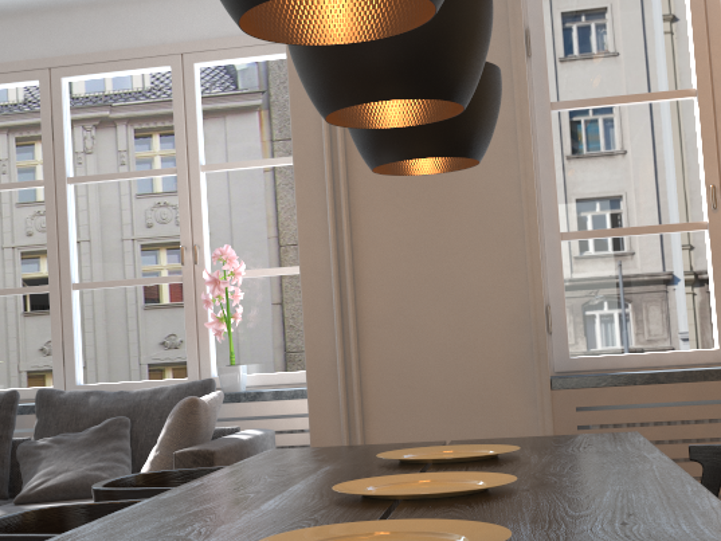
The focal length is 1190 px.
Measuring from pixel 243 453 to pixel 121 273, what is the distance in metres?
58.3

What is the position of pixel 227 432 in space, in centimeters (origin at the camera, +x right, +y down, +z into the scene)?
(-57, 70, 510)

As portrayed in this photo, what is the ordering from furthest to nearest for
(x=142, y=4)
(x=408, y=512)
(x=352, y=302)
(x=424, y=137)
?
(x=142, y=4) > (x=352, y=302) > (x=424, y=137) > (x=408, y=512)

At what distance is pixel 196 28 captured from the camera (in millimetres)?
5814

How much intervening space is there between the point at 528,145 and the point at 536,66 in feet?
1.45

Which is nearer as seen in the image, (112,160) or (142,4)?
(142,4)

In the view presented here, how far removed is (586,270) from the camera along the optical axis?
179 ft

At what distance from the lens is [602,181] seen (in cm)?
5466

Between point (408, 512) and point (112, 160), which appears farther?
point (112, 160)

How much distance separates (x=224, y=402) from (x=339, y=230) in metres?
1.14

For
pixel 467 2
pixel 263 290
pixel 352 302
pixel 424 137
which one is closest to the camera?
pixel 467 2

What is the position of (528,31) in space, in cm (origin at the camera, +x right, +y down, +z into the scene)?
(68, -97, 486)

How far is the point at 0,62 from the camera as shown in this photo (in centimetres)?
594

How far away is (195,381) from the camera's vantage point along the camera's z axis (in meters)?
5.13

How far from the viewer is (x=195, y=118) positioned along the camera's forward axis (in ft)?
19.0

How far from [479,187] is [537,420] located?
92cm

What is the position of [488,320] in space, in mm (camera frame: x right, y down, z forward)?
(489, 191, 4583)

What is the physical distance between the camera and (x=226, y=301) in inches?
217

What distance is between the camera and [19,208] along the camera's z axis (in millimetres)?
62646

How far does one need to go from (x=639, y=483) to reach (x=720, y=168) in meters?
2.79

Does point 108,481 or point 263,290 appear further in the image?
point 263,290

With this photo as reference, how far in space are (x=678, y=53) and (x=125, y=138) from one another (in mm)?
28084

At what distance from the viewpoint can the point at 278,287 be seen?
5988 cm
